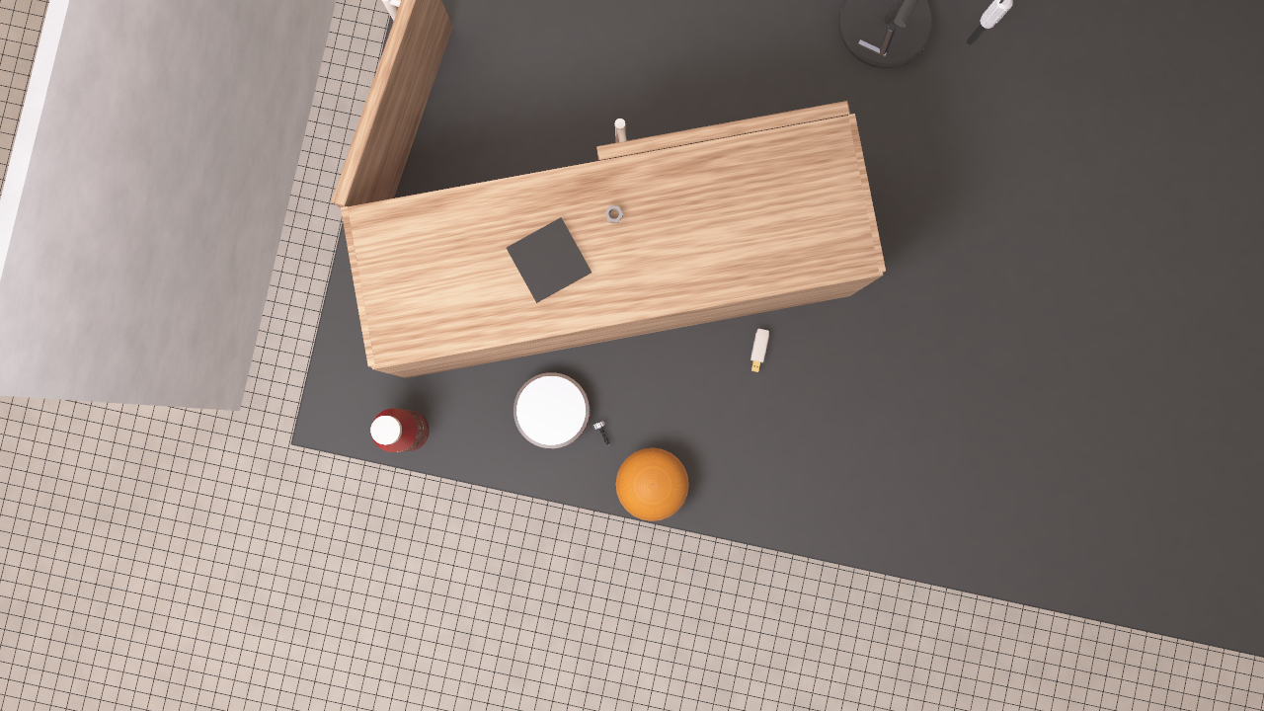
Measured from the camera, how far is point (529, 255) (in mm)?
1352

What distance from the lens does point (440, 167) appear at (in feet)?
5.141

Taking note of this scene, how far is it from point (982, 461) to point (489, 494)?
41.04 inches

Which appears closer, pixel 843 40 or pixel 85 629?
pixel 843 40

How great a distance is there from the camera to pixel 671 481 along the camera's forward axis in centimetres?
147.6

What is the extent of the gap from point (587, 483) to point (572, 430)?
71 mm

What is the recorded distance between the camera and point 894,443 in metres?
1.549

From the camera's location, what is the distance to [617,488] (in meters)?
1.497

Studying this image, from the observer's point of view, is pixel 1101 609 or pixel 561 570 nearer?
pixel 1101 609

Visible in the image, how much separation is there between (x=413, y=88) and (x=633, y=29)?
0.893 feet

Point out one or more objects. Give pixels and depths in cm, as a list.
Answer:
- bottle [399,430]: 140.1 cm
- hex key [885,43]: 121.5 cm

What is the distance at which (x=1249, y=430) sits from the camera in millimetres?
1550

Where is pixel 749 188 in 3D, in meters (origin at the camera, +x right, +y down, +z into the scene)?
(0.117, -0.167, 1.360)

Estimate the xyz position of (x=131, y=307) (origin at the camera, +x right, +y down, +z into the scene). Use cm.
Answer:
(-65.4, -6.3, 177.9)

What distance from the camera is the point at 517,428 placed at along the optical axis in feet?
4.981

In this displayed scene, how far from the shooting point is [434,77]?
5.129 ft

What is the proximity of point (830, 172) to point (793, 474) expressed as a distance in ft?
1.210

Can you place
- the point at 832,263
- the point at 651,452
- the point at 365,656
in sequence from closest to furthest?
the point at 832,263 → the point at 651,452 → the point at 365,656
